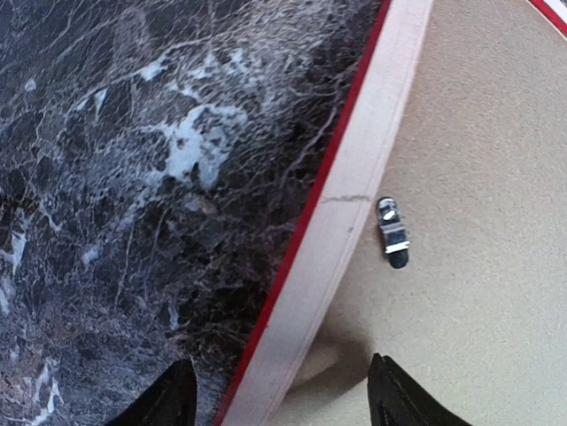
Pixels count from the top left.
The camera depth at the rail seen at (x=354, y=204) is 9 centimeters.
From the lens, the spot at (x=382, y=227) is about 10 centimeters away.
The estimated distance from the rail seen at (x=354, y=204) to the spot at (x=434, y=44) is 8 centimeters.
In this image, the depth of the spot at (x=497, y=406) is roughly 11 centimeters.
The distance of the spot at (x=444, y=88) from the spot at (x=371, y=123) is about 5 centimeters.
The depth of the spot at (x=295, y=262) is 9 centimeters.
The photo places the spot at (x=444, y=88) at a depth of 10 centimeters.
